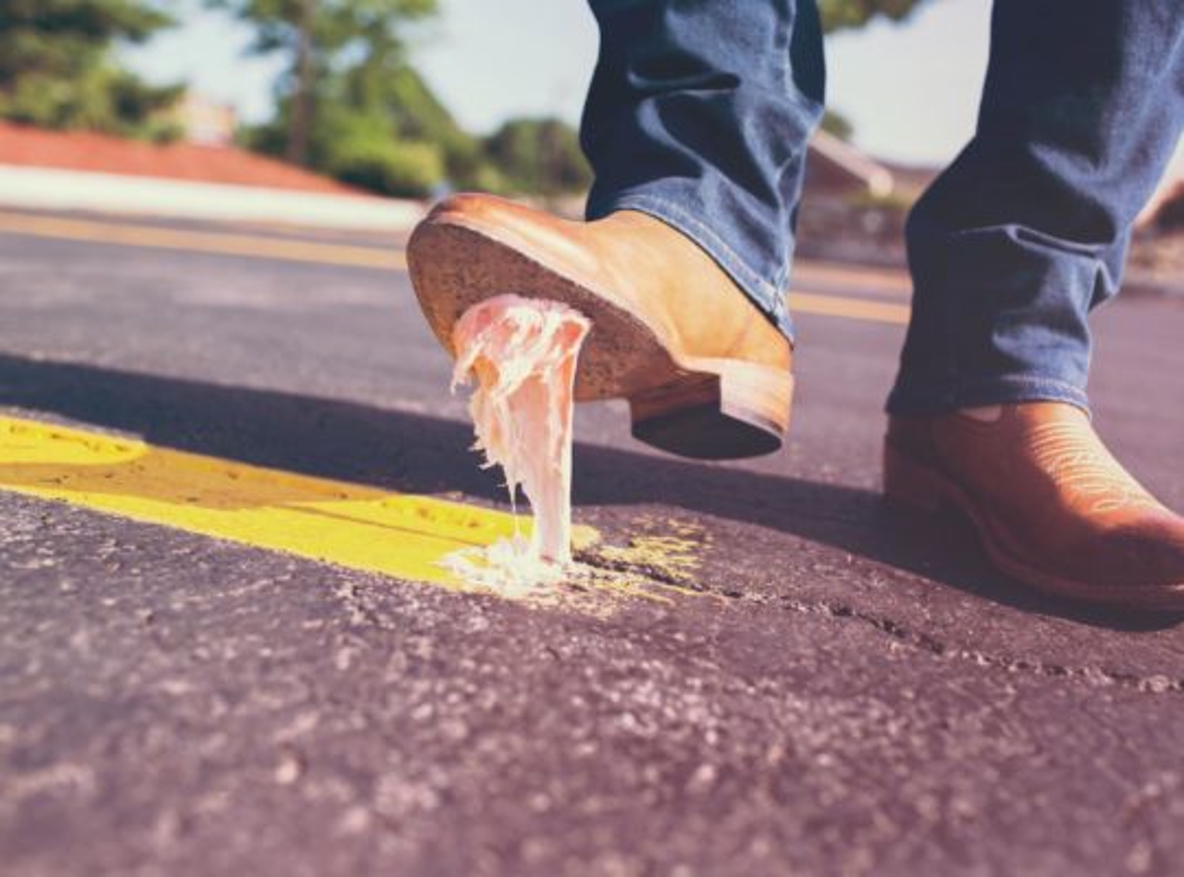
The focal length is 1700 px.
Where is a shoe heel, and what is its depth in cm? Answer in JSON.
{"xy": [718, 411], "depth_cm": 108.1}
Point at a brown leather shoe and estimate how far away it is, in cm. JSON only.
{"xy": [632, 319], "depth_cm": 99.5}
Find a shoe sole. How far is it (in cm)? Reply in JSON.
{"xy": [610, 345], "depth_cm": 101.0}
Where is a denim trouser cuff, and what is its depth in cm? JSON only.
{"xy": [707, 244], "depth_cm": 109.9}
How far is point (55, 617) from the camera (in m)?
0.857
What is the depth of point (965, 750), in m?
0.824
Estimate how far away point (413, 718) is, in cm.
79.7
